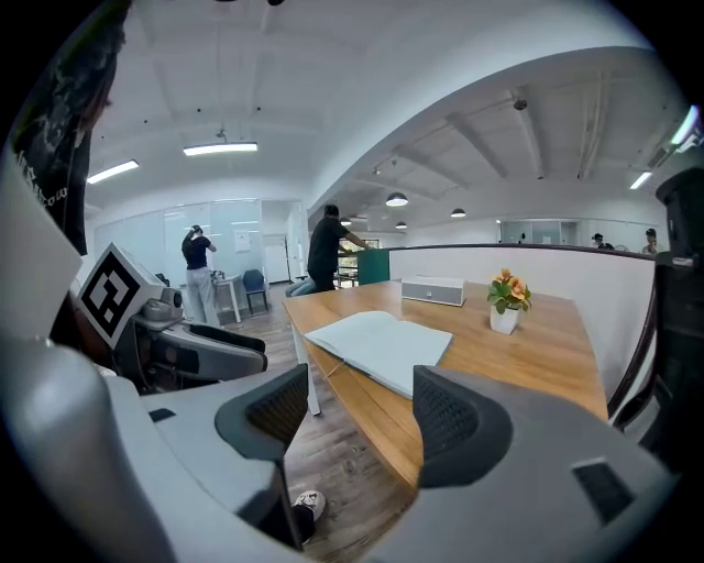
Q1. What distance separates point column 393, row 184 from the camera?
(A) 38.0 metres
(B) 18.4 metres
(C) 4.3 metres
(D) 8.9 metres
A1. C

Q2. How far into the scene is point column 304, row 200, counting from the camera?
(A) 6.6 metres
(B) 3.5 metres
A2. B

Q3. how far behind point column 205, row 306, depth-wise, is point column 308, row 140?
(A) 0.2 metres
(B) 0.8 metres
(C) 0.5 metres
(D) 0.3 metres
A3. B

Q4. depth of point column 301, row 206
(A) 7.4 metres
(B) 3.6 metres
A4. B

Q5. What's the z-distance of point column 207, row 216 from the camera?
(A) 5.3 metres
(B) 10.5 metres
(C) 2.7 metres
(D) 20.9 metres
A5. C

Q6. What's the as-the-crow-flies distance from point column 393, row 184 to point column 205, row 306?
(A) 5.2 metres
(B) 8.8 metres
A6. A

Q7. Not the pixel distance, the real one: how far is point column 207, row 216 from point column 304, row 200?
(A) 1.4 metres
(B) 2.2 metres
A7. B

Q8. At what distance from the camera does point column 422, row 352 appear?
(A) 0.3 metres
(B) 0.1 metres
(C) 0.2 metres
(D) 0.5 metres
A8. A

